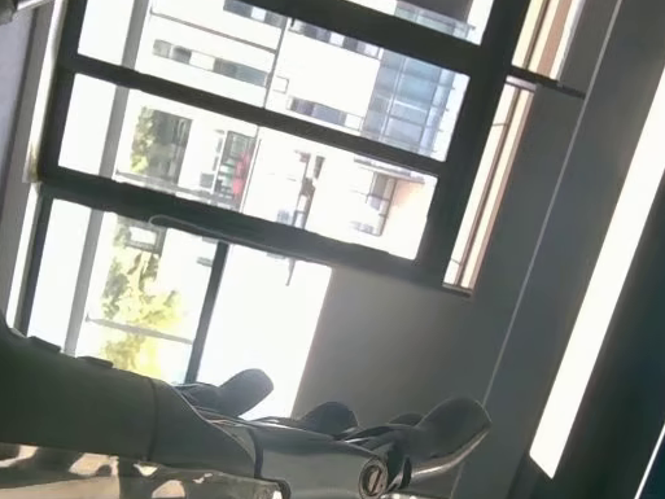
> Need depth of the point at x=288, y=140 from the camera.
Estimated at 9.0 feet.
> Taking depth into account, what's the distance between the point at x=565, y=40 and the point at x=354, y=86?
Roughly 3.4 feet.
> Determine whether the point at x=362, y=202 is positioned at a distance of less than 5 feet from the camera.
No
> Where along the depth axis is the point at x=442, y=217, counting from the camera?
That's 9.0 feet.
> How far off is the point at x=370, y=154 from whoever took this picture?
9.0 feet, roughly.
> What's the spatial distance between the point at x=442, y=217 and the point at x=362, y=202?
Around 1.3 feet, point to point.
